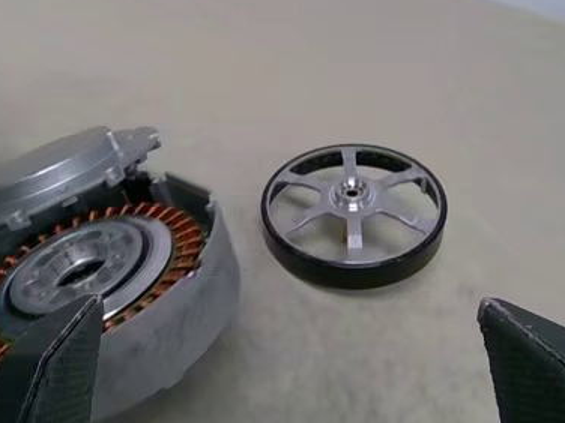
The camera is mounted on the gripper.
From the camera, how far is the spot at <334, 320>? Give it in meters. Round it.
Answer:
0.24 meters
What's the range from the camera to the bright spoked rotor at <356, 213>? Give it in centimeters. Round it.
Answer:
26 centimeters
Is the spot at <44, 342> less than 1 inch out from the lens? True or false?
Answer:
False
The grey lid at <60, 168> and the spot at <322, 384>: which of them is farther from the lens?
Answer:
The spot at <322, 384>
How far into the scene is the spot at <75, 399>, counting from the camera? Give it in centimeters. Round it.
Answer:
8 centimeters
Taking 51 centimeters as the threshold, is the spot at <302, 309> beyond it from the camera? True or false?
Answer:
False
